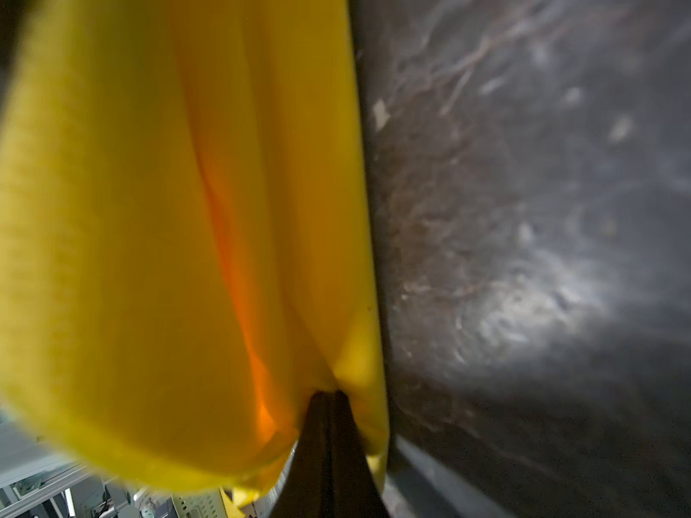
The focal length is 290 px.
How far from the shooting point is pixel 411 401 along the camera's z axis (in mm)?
68

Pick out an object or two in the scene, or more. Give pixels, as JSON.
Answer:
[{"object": "napkin", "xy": [126, 225]}]

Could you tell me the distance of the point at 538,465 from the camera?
1.82 inches

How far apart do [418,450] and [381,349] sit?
2.4 centimetres

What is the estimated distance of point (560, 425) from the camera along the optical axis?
0.042 meters

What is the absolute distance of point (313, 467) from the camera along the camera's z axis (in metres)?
0.067

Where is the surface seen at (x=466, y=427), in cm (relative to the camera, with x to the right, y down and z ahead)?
(2.2, 2.9, 5.6)

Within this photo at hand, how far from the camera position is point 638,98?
27 millimetres

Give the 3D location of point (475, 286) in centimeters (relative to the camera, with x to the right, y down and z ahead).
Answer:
(2.0, 0.4, 4.6)

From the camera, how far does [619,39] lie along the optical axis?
2.7 centimetres

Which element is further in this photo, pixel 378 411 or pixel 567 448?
pixel 378 411

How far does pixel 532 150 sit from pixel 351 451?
0.225ft

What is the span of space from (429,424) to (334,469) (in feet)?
0.076

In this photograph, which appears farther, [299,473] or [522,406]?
[299,473]

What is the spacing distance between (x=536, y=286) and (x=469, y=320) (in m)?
0.013

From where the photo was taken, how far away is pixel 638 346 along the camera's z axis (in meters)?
0.032

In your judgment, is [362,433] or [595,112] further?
[362,433]

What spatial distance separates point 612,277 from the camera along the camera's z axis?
0.032m
